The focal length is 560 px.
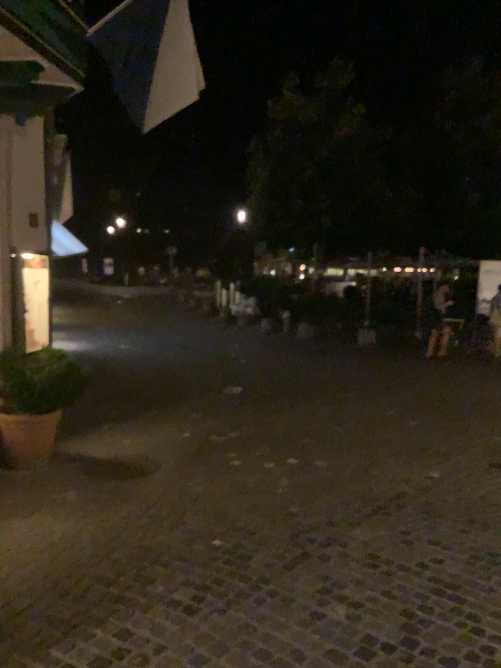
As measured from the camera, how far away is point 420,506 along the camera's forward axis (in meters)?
4.19

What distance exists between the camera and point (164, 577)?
3082 millimetres

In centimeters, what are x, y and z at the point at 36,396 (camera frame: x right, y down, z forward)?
(-176, 58, 466)

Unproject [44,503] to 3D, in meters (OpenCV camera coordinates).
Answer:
(-1.48, 1.27, 4.05)

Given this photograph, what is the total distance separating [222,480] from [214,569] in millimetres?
1471

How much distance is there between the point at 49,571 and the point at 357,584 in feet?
5.56

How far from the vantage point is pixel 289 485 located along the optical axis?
4.54m

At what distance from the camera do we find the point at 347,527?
3.79 metres

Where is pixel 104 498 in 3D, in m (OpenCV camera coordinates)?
(-1.08, 1.28, 4.19)

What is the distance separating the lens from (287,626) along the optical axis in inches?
105

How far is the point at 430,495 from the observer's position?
14.5 feet

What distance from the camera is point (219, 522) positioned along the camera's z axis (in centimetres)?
381

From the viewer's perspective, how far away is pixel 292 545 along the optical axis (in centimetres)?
349

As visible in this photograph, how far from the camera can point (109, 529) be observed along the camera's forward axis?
12.0 feet
